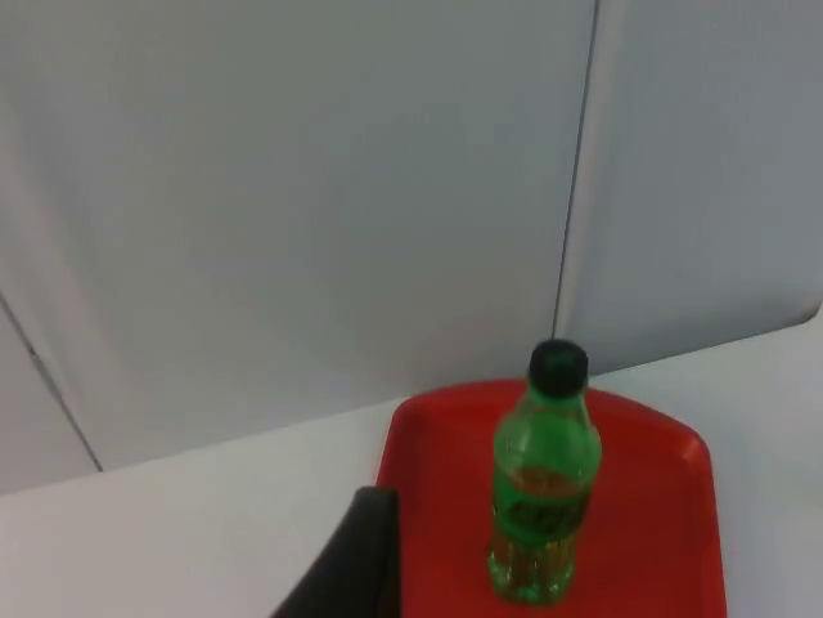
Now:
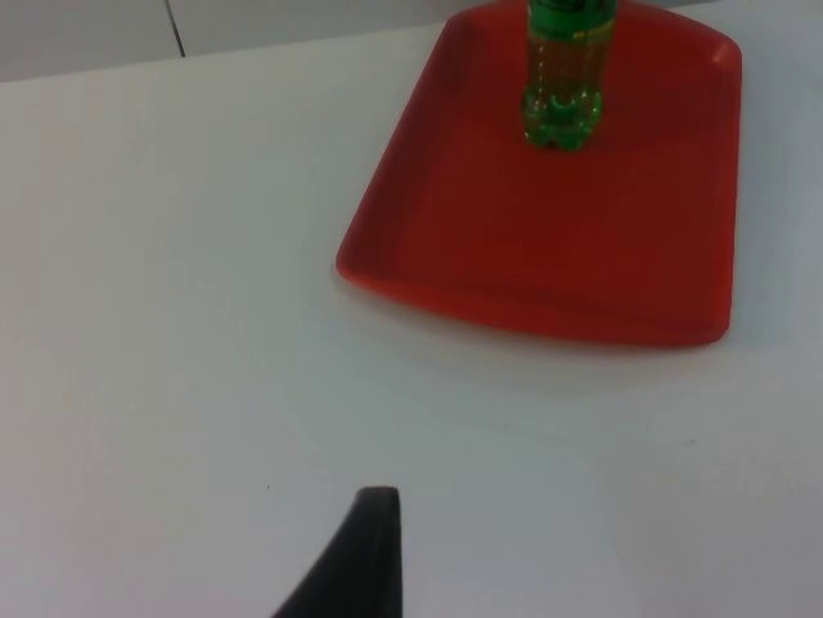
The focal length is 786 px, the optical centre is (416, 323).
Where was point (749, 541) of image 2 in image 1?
out of view
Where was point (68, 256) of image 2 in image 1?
out of view
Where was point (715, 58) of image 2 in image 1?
[685, 456]
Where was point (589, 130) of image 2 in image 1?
[564, 588]
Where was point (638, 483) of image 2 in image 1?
out of view
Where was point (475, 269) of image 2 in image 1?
out of view
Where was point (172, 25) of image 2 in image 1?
[87, 447]
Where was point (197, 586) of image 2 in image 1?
out of view
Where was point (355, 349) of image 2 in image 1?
out of view
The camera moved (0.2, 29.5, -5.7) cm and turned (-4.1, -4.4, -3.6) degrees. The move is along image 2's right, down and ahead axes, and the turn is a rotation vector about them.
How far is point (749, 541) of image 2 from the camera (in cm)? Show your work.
Match in image 1: out of view, so can't triangulate
Estimated depth ≈ 40.8 cm
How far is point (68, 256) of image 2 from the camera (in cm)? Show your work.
Match in image 1: out of view, so can't triangulate
Estimated depth ≈ 55.8 cm
